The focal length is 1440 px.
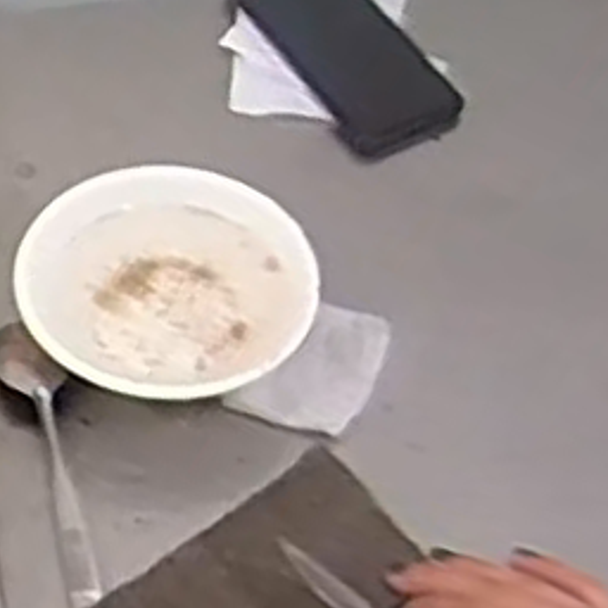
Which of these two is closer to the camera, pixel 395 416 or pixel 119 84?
pixel 395 416

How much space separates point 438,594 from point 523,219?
0.26 meters

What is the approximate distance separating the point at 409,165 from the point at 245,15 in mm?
150

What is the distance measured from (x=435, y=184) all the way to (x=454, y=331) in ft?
0.34

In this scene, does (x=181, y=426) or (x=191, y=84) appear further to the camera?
(x=191, y=84)

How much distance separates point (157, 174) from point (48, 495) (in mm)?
179

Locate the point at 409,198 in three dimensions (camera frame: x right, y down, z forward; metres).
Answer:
(0.060, -0.060, 0.824)

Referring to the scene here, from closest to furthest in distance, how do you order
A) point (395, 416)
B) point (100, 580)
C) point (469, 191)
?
1. point (100, 580)
2. point (395, 416)
3. point (469, 191)

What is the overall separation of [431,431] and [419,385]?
0.090ft

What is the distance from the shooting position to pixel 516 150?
0.86 metres

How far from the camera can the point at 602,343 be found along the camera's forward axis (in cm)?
78.6

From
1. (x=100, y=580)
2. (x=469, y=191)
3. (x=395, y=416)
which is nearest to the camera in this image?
(x=100, y=580)

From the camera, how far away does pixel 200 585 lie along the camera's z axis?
2.148 ft

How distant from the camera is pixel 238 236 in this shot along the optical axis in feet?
2.46

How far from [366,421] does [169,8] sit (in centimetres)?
33.6

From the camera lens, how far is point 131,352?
0.71m

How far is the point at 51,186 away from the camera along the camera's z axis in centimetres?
79.7

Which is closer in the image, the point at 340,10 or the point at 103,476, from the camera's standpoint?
the point at 103,476

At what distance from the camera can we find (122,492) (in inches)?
26.99

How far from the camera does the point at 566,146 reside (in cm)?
87.0

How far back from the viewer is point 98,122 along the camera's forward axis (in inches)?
32.40

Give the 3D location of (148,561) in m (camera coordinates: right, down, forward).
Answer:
(-0.071, 0.117, 0.669)

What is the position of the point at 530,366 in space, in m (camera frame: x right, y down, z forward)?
(0.118, 0.032, 0.768)
